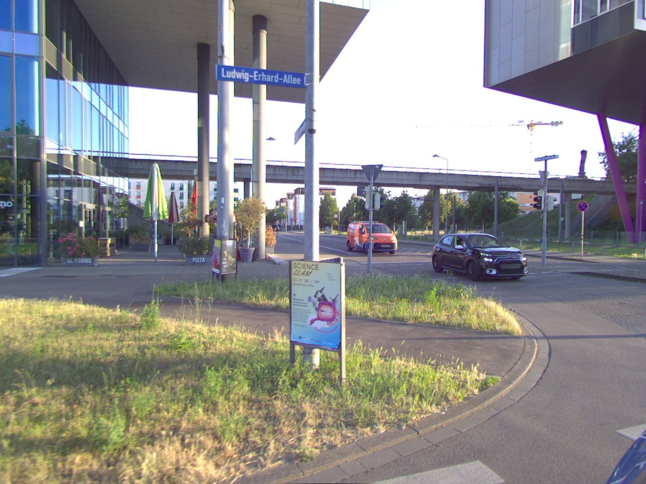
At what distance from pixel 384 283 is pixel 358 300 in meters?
3.07

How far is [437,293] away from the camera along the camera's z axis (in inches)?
358

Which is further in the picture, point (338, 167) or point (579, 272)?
point (338, 167)

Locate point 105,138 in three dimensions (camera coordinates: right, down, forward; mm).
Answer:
(-11952, -5463, 22195)

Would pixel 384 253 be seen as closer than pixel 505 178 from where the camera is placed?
Yes

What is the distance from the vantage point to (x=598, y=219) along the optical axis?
5165 cm

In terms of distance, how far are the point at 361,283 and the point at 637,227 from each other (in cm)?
4853

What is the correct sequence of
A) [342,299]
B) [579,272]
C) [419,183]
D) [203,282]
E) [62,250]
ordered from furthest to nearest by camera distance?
[419,183] > [62,250] > [579,272] > [203,282] > [342,299]

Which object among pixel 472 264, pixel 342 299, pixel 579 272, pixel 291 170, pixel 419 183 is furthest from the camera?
pixel 419 183

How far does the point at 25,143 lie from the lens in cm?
1423

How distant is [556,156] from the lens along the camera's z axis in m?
16.2

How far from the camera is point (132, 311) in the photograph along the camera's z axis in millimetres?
7400

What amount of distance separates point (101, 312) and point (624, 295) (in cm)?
1106

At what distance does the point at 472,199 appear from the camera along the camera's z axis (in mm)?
58909

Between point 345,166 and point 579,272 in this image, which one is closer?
point 579,272

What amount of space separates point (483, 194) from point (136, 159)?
46780 millimetres

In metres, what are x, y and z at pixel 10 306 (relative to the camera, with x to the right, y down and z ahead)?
(-5.34, 1.06, 6.98)

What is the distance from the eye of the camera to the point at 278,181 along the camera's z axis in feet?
135

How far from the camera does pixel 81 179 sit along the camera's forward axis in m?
18.3

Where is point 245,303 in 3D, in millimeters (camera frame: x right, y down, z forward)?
(-1597, 1217, 8347)

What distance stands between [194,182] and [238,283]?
676 inches

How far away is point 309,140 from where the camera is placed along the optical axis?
4.23m

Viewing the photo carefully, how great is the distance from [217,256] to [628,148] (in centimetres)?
6798
